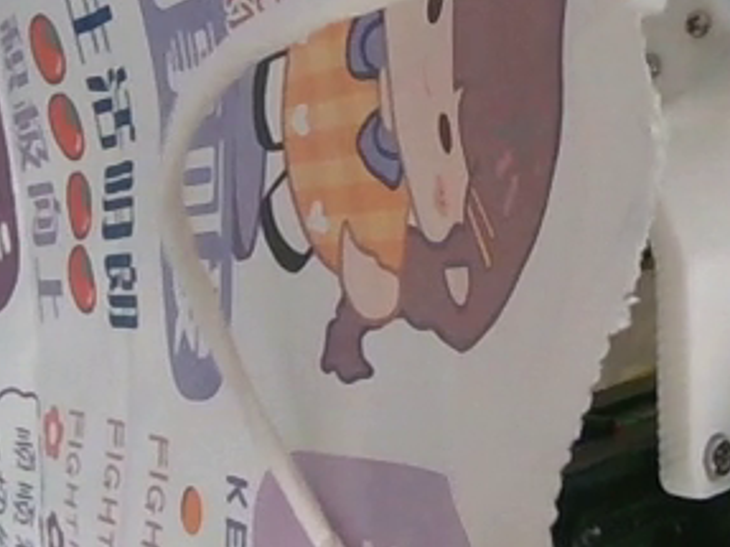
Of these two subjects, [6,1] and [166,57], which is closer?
[166,57]

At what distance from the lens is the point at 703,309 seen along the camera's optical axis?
13.2cm

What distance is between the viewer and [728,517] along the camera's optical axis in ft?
0.44

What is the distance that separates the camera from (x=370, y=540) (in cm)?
12.9

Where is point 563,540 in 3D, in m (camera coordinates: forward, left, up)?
(0.130, -0.026, -0.035)

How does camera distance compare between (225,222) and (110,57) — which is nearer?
(225,222)

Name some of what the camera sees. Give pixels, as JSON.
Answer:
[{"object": "white handle", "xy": [174, 242]}]

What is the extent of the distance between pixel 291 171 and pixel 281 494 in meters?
0.05

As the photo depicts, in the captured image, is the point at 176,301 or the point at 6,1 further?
the point at 6,1

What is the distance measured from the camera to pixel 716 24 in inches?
5.14

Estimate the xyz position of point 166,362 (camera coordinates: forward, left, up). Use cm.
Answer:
(18.7, 3.6, -1.6)

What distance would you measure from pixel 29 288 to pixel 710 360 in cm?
16.7

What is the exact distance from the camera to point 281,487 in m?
0.15

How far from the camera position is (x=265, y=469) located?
0.518 feet

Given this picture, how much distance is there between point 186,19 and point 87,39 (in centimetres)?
4.5

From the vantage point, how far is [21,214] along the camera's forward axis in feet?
0.79

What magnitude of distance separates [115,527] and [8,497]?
0.219ft

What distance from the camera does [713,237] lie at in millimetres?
133
